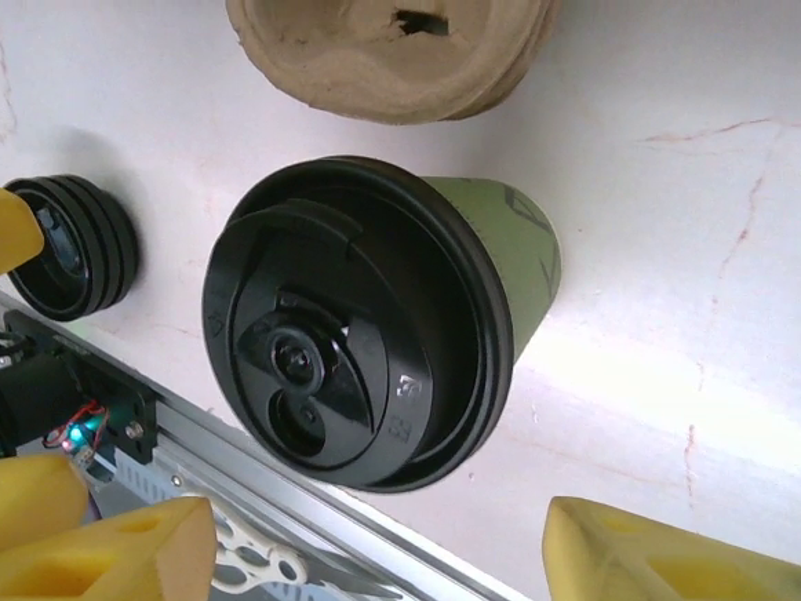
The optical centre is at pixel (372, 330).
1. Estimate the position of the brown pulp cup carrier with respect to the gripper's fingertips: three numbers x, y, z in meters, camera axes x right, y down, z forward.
0.015, -0.115, 0.069
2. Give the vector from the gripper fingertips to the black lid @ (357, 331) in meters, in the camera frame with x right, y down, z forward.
-0.005, -0.034, 0.025
